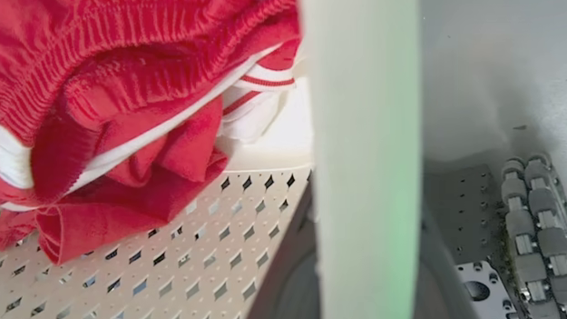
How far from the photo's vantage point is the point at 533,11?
0.365 m

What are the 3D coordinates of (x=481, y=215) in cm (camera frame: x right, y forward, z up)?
(18.4, 40.2, -5.3)

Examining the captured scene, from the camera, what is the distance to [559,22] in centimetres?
36.2

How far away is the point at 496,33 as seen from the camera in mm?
388

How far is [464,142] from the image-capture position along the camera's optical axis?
45.8 cm

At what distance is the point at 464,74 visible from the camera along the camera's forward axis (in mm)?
420

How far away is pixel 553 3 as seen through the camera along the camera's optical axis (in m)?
0.356

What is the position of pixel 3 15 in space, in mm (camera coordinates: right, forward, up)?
(-93, 163, 49)

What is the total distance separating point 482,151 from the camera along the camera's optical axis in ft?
1.497

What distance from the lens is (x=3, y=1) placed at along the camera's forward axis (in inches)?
6.38

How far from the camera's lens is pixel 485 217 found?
0.397 m
